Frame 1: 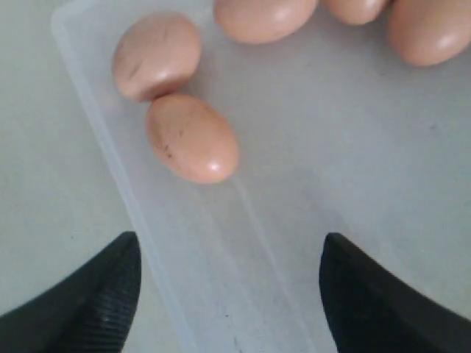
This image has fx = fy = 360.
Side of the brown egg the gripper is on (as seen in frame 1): right
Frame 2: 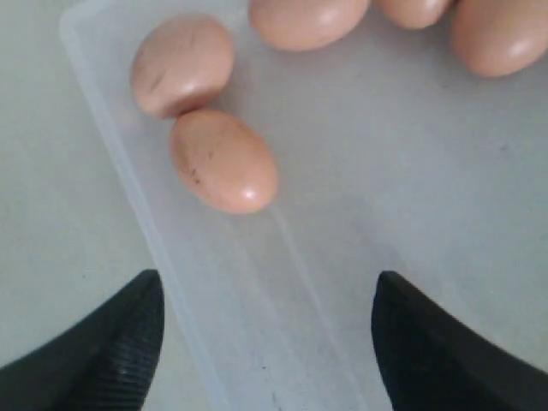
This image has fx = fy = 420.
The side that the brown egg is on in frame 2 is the left.
